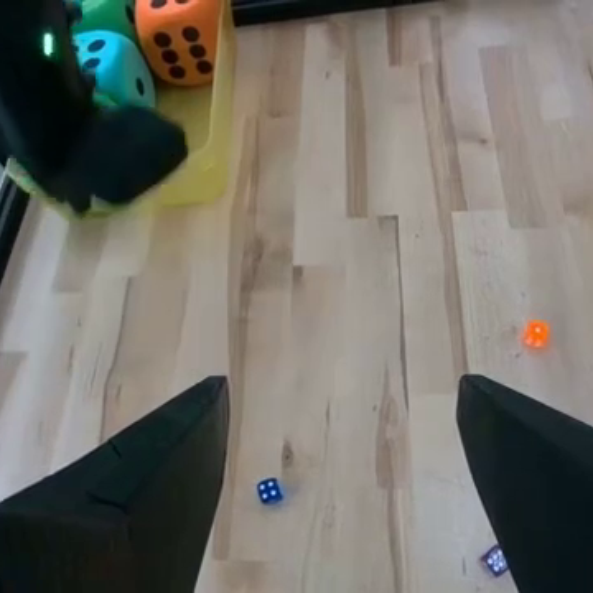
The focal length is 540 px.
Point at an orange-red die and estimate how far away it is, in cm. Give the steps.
Location: (178, 40)
Endpoints: (140, 42), (216, 42)
Apparent size = 216 - 140 = 76 px
Physical size ≈ 7.5 cm
Depth = focal length · physical size / apparent size = 540 · 7.5 / 76 = 53.3 cm
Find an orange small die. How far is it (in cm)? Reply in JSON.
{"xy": [536, 331], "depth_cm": 37.0}
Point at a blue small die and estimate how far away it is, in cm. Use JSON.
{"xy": [269, 491], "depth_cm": 35.0}
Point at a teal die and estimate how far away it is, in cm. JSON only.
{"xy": [112, 60], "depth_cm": 47.9}
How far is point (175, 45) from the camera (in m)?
0.523
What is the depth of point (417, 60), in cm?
53.0
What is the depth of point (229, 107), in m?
0.524
